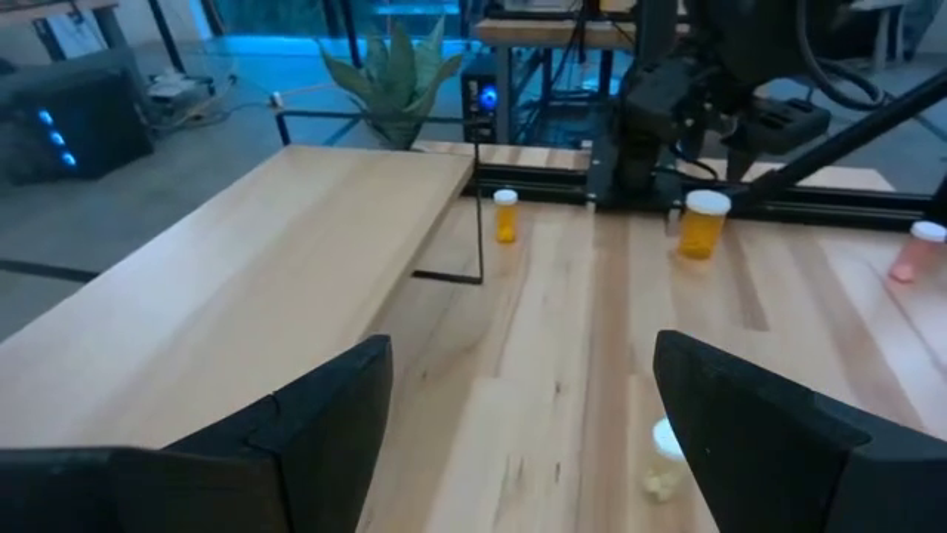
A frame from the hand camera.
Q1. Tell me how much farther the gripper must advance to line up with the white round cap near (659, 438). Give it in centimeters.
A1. 15.0 cm

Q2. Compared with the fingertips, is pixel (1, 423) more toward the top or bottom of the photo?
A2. bottom

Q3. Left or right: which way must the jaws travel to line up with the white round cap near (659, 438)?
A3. right

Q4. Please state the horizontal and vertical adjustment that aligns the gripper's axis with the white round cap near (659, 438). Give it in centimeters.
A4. right by 10.3 cm, down by 14.6 cm

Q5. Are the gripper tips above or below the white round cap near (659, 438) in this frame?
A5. above

